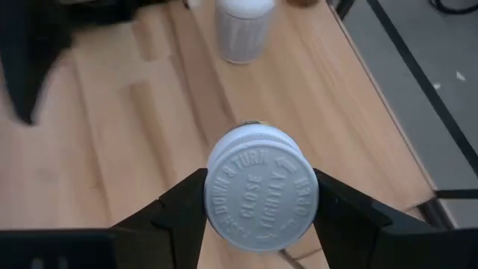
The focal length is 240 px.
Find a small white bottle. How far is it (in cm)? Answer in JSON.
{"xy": [243, 15], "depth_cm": 23.8}
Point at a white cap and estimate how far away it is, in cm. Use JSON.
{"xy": [261, 187], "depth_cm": 8.8}
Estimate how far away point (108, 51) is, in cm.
36.4
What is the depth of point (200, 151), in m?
0.332
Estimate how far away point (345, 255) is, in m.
0.075
